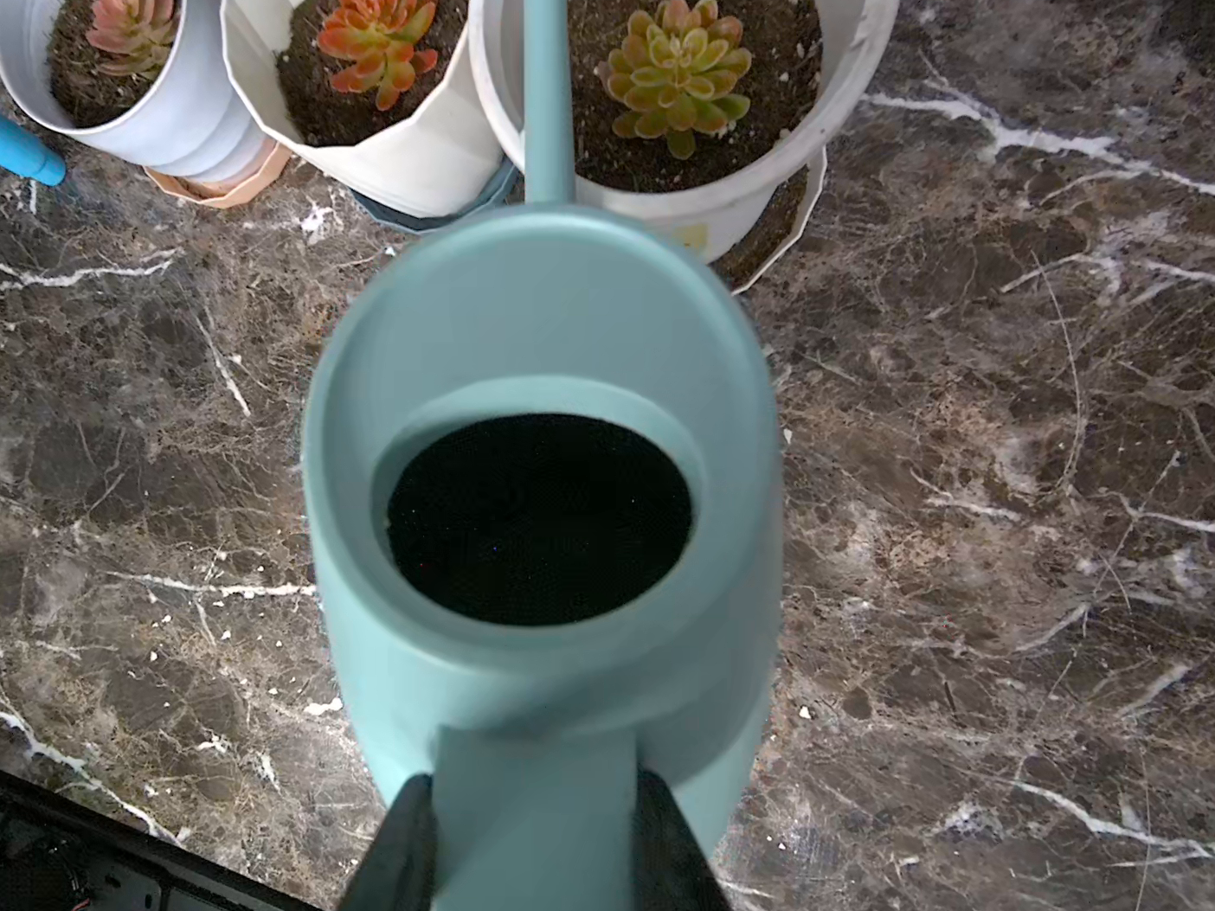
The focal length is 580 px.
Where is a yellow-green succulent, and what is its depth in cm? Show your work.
Position in the image: (677, 78)
Opposite edges: (616, 100), (750, 53)
Size in the image = √((750 − 616)² + (100 − 53)²) = 142 px
Real size ≈ 6.1 cm
Distance = focal length × real size / size in the image = 580 × 6.1 / 142 = 24.9 cm
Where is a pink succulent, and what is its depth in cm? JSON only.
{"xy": [131, 23], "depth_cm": 33.7}
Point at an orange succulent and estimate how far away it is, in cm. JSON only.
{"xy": [377, 32], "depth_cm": 30.0}
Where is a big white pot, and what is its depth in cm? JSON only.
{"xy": [863, 35], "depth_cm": 21.6}
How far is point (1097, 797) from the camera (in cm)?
32.2
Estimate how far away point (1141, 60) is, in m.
0.316
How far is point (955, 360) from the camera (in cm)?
33.6
